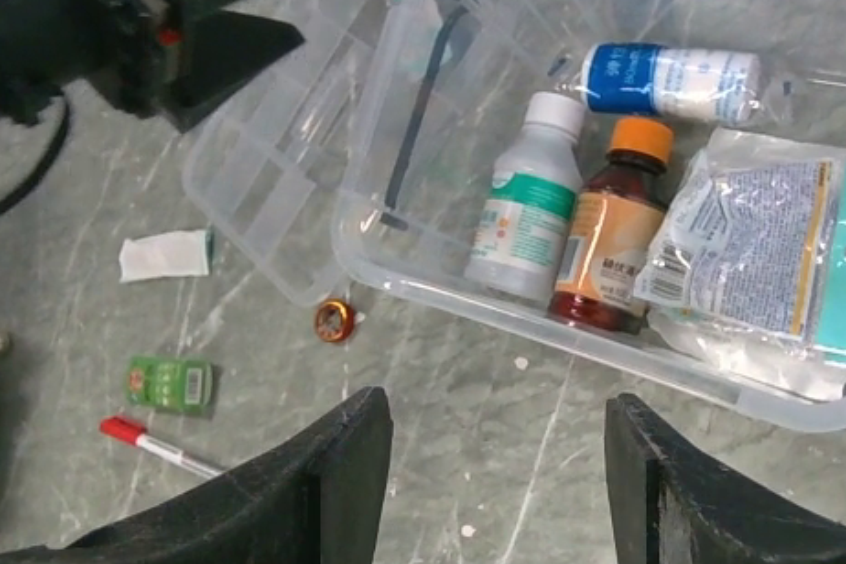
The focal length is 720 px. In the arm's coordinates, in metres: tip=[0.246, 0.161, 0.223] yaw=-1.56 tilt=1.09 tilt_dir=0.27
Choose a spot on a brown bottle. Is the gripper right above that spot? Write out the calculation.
Brown bottle: pixel (618, 218)
Spot straight below the gripper: (720, 414)
Gap right in the picture ≈ -0.032 m
Gap up in the picture ≈ 0.086 m
Picture right, in the arm's axes = (cos(yaw), sin(yaw)) = (cos(-1.56), sin(-1.56)) = (0.011, -1.000)
Picture up, in the arm's axes = (-sin(yaw), cos(yaw)) = (1.000, 0.011)
Move = gap right · picture right + gap up · picture up = -0.032 · (0.011, -1.000) + 0.086 · (1.000, 0.011) = (0.086, 0.033) m
Target = tip + move = (0.246, 0.161) + (0.086, 0.033) = (0.332, 0.194) m
Distance to move = √(0.086² + 0.033²) = 0.092 m
Lined up (within 0.02 m)? 0.092 ≥ 0.02, so no
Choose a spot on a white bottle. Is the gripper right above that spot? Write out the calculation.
White bottle: pixel (517, 251)
Spot straight below the gripper: (720, 414)
Gap right in the picture ≈ -0.082 m
Gap up in the picture ≈ 0.076 m
Picture right, in the arm's axes = (cos(yaw), sin(yaw)) = (cos(-1.56), sin(-1.56)) = (0.011, -1.000)
Picture up, in the arm's axes = (-sin(yaw), cos(yaw)) = (1.000, 0.011)
Move = gap right · picture right + gap up · picture up = -0.082 · (0.011, -1.000) + 0.076 · (1.000, 0.011) = (0.075, 0.083) m
Target = tip + move = (0.246, 0.161) + (0.075, 0.083) = (0.321, 0.244) m
Distance to move = √(0.075² + 0.083²) = 0.112 m
Lined up (within 0.02 m)? 0.112 ≥ 0.02, so no
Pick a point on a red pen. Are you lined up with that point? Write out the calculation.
Red pen: pixel (121, 429)
Spot straight below the gripper: (720, 414)
Gap right in the picture ≈ -0.403 m
Gap up in the picture ≈ -0.011 m
Picture right, in the arm's axes = (cos(yaw), sin(yaw)) = (cos(-1.56), sin(-1.56)) = (0.011, -1.000)
Picture up, in the arm's axes = (-sin(yaw), cos(yaw)) = (1.000, 0.011)
Move = gap right · picture right + gap up · picture up = -0.403 · (0.011, -1.000) + (-0.011) · (1.000, 0.011) = (-0.015, 0.403) m
Target = tip + move = (0.246, 0.161) + (-0.015, 0.403) = (0.231, 0.564) m
Distance to move = √((-0.015)² + 0.403²) = 0.403 m
Lined up (within 0.02 m)? 0.403 ≥ 0.02, so no
